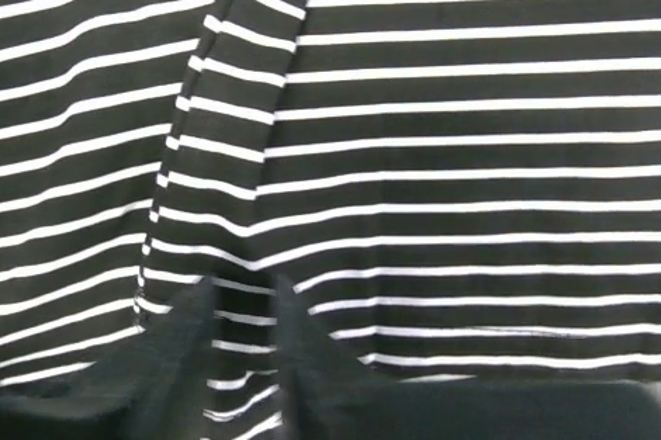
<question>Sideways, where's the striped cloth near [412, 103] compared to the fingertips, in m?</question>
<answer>0.047m to the right</answer>
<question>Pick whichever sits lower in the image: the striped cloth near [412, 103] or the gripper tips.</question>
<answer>the gripper tips</answer>
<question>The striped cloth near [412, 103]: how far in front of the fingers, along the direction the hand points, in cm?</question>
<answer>~4.5cm</answer>
